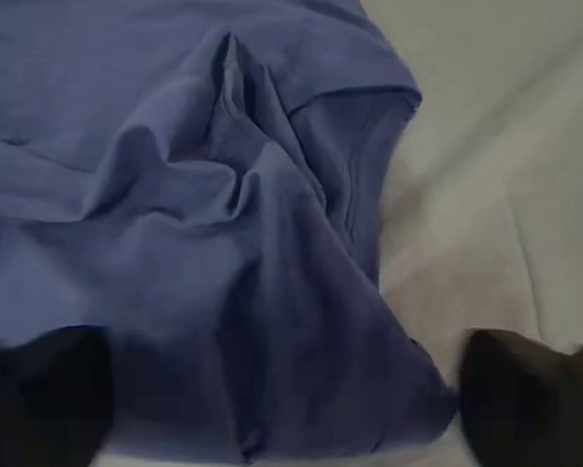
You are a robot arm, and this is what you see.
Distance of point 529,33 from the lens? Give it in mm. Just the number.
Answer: 180
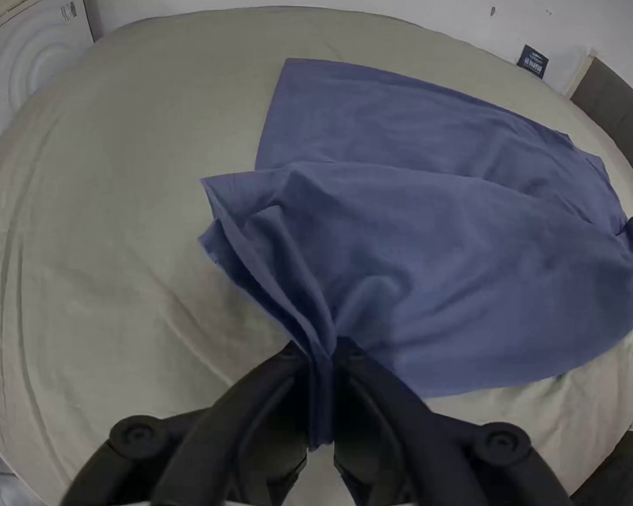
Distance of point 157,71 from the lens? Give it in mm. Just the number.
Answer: 237
